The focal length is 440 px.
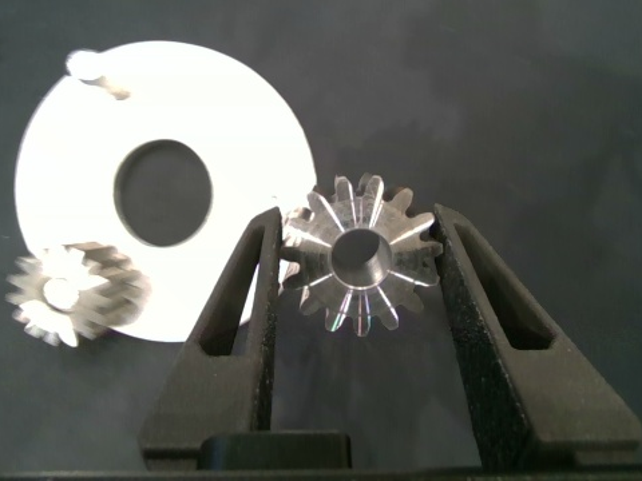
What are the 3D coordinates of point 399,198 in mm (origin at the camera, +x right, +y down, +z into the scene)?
(20, -11, 111)

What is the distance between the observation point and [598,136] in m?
0.20

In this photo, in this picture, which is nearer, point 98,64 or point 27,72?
point 98,64

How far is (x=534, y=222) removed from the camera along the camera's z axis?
0.20 meters

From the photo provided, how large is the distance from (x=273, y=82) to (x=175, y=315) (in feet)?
0.39

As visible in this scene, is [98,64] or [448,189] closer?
[98,64]

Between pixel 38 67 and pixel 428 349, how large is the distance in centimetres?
22.9

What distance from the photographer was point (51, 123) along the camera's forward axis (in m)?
0.20

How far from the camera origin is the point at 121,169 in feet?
0.66

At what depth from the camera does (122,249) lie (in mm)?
201

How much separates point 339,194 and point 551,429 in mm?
69

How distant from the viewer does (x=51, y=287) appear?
0.571 feet

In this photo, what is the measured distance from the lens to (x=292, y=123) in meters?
0.20

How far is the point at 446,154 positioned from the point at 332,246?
4.49 inches

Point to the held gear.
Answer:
[361,261]

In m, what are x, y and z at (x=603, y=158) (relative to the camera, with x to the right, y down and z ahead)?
(0.130, -0.038, 0.198)

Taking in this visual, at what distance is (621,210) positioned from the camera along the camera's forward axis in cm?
19.9

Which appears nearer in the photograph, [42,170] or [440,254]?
[440,254]
